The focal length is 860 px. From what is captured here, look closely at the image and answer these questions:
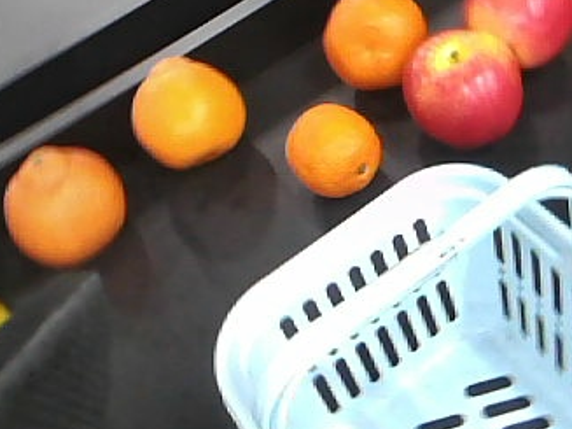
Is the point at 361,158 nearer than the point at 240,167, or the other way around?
the point at 361,158

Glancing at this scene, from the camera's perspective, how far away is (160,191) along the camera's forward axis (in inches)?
30.56

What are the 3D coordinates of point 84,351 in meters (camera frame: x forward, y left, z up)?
(0.117, 0.025, -0.017)

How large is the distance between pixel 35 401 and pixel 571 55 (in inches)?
27.31

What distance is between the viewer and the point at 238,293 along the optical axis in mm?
681

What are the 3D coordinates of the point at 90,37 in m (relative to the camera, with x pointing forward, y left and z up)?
(0.836, 0.188, 0.170)

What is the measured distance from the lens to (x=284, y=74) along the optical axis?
821 millimetres

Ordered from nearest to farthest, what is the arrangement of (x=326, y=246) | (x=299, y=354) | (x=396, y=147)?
1. (x=299, y=354)
2. (x=326, y=246)
3. (x=396, y=147)

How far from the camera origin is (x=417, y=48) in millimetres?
715

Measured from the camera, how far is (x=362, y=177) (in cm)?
67.6

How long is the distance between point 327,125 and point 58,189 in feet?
0.713

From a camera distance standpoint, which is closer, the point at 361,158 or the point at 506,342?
the point at 506,342

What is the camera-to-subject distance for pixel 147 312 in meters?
0.697

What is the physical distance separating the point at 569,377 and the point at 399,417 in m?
0.112

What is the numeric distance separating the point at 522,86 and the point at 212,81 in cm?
25.8

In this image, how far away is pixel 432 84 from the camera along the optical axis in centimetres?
64.4

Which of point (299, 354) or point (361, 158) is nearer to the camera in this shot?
point (299, 354)

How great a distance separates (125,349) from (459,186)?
0.309 metres

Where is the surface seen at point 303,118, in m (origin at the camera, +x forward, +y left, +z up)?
(0.682, -0.014, 0.076)

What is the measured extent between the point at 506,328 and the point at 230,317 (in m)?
0.203

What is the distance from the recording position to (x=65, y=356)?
10.8 cm

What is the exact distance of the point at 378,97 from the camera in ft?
2.484

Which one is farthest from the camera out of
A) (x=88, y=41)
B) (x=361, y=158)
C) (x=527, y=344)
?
(x=88, y=41)
